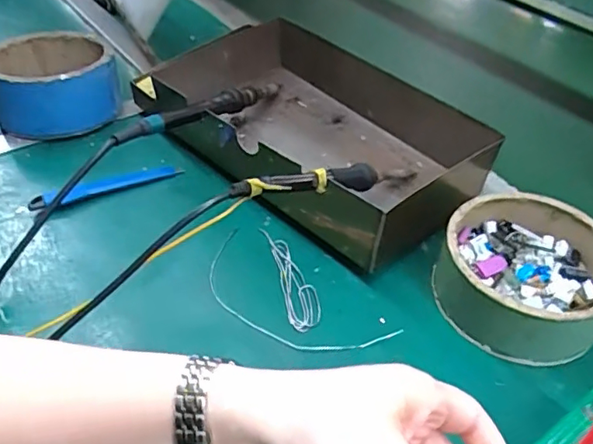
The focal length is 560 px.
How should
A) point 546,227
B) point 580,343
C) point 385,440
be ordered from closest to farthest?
point 385,440, point 580,343, point 546,227

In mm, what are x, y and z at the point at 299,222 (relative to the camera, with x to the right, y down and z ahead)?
(3, 0, 471)

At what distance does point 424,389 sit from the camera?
0.266 m

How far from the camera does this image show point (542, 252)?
422 mm

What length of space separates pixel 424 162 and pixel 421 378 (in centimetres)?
31.0

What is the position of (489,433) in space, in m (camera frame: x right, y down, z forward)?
(0.096, 0.105, 0.277)

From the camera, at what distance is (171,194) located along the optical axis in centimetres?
49.8

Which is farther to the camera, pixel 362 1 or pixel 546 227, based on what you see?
pixel 362 1

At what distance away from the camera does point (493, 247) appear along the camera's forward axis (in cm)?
42.8

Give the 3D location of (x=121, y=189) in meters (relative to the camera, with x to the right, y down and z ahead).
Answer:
(-0.154, -0.029, 0.491)

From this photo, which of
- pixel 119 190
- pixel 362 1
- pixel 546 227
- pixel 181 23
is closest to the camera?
pixel 546 227

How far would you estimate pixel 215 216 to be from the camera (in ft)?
1.203

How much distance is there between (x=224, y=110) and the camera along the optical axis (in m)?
0.530

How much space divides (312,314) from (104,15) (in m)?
0.668

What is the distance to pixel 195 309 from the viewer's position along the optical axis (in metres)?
0.403

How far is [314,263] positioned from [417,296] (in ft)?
0.273

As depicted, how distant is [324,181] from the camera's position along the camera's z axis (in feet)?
1.380

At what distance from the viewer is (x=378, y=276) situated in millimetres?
433

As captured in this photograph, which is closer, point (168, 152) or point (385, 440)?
point (385, 440)

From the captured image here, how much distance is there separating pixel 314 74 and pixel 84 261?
326 mm

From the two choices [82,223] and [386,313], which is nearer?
[386,313]

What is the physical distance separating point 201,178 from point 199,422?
299mm

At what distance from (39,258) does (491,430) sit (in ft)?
1.120
